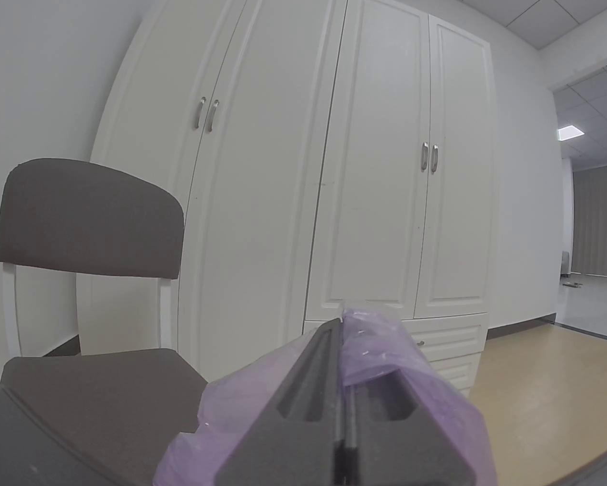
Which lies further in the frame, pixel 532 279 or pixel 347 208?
pixel 532 279

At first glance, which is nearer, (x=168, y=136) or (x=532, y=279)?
(x=168, y=136)

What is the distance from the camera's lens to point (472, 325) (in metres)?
0.89

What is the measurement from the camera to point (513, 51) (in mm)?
1378

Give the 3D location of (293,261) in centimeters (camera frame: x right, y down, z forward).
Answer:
(-3.1, 5.7, 78.9)

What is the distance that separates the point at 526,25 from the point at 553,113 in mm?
966

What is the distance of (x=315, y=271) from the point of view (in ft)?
2.62

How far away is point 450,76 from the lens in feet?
2.57

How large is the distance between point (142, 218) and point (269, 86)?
1.867 feet

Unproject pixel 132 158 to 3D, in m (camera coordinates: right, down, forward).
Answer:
(-0.565, -0.247, 0.704)

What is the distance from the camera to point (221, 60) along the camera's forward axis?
697mm

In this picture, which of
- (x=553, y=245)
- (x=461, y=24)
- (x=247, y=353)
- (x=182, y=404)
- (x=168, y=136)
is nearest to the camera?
(x=182, y=404)

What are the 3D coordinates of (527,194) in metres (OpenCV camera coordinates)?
(1.801, -0.326, 1.493)

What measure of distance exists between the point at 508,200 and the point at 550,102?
1.41 m

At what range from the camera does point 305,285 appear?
0.80 metres

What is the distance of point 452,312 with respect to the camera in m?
0.87

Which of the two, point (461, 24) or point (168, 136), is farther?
point (461, 24)

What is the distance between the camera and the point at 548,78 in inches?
55.66

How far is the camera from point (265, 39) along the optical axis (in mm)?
702

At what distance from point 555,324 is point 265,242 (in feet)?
8.94

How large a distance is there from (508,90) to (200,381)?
2.63 meters

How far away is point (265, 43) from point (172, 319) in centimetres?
97.3

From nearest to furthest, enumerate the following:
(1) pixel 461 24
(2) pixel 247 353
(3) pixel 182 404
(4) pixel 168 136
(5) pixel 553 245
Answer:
(3) pixel 182 404 → (4) pixel 168 136 → (2) pixel 247 353 → (1) pixel 461 24 → (5) pixel 553 245
